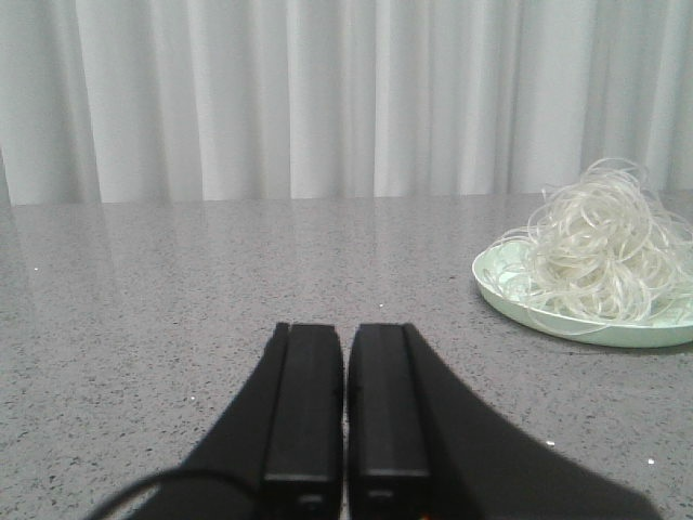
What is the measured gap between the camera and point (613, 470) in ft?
0.80

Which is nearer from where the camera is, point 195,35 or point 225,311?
point 225,311

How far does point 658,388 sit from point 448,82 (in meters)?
0.56

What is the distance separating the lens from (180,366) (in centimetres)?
34.2

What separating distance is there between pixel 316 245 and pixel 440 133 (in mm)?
321

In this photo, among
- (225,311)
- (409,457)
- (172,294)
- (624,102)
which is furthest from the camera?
(624,102)

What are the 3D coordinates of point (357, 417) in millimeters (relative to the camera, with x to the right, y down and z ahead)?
(2, 29, 86)

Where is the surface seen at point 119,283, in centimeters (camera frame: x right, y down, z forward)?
(-20.7, 4.3, 48.5)

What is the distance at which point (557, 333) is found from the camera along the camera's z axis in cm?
35.6

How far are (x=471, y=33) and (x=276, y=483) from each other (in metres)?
0.76

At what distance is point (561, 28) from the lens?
0.74 meters

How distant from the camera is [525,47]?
76.7 cm

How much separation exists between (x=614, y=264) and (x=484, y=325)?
3.82 inches

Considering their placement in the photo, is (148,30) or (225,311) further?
(148,30)

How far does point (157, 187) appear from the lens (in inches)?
31.91

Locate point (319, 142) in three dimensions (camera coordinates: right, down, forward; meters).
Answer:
(-0.040, -0.137, 0.780)

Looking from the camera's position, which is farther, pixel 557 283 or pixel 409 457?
pixel 557 283

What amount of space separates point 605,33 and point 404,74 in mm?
290

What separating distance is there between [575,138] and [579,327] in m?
0.51

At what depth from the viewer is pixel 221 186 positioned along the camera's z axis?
2.612 ft

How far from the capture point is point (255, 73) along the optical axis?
758 millimetres

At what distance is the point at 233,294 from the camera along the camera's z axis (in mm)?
453

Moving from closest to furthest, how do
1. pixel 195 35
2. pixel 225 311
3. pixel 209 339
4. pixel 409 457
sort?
1. pixel 409 457
2. pixel 209 339
3. pixel 225 311
4. pixel 195 35
